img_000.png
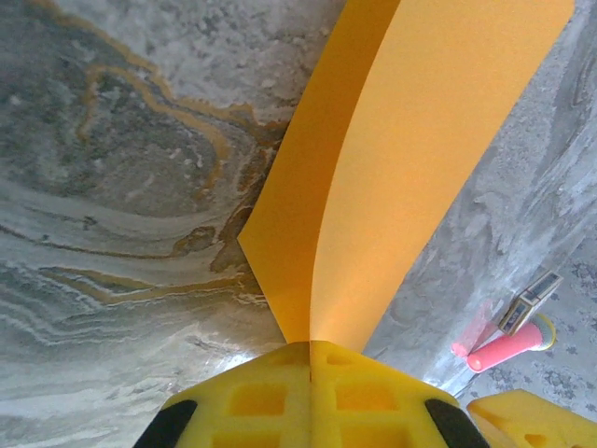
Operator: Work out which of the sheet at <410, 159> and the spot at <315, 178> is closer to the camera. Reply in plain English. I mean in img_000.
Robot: The spot at <315, 178> is in front.
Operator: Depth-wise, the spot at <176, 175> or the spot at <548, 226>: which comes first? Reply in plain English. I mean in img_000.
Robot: the spot at <176, 175>
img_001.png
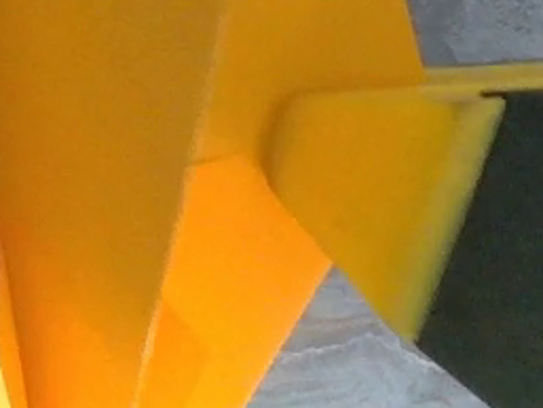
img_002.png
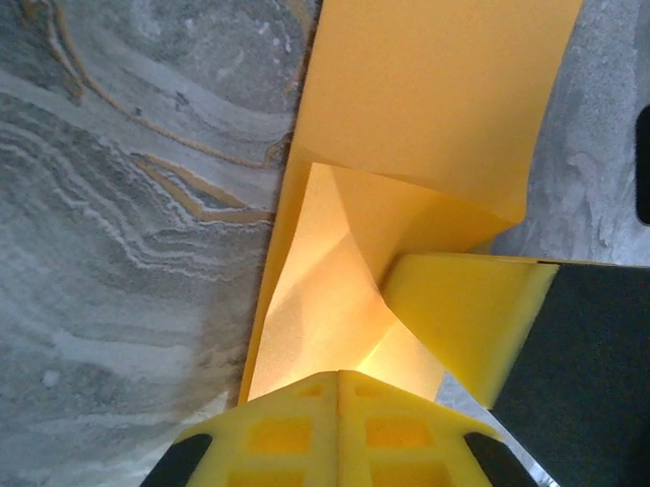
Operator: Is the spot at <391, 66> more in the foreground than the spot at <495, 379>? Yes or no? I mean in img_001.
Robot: no
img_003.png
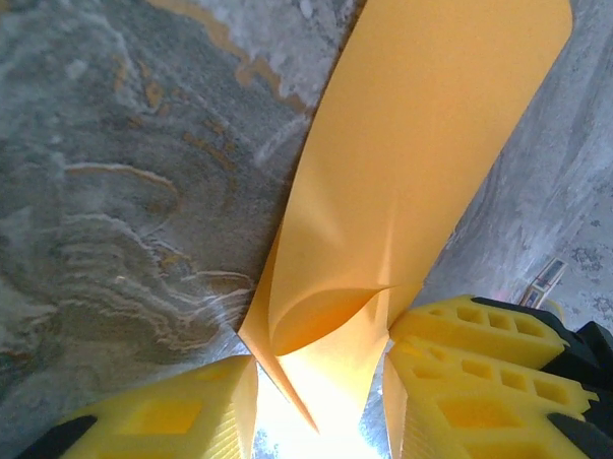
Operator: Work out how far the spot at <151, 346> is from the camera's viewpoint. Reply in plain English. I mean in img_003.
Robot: That's 7.2 cm.
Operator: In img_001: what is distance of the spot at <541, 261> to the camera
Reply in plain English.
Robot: The spot at <541, 261> sits about 10.8 cm away.
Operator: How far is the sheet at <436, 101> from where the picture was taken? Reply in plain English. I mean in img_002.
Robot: The depth is 10.1 cm.
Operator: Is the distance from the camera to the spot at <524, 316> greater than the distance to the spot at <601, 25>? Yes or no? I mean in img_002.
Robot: no
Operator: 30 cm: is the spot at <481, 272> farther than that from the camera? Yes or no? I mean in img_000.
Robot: no
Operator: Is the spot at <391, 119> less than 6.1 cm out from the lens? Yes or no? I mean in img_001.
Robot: no
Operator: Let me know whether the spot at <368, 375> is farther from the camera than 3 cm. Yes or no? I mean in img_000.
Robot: yes
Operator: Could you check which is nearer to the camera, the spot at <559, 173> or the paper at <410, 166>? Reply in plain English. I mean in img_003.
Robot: The paper at <410, 166> is closest.
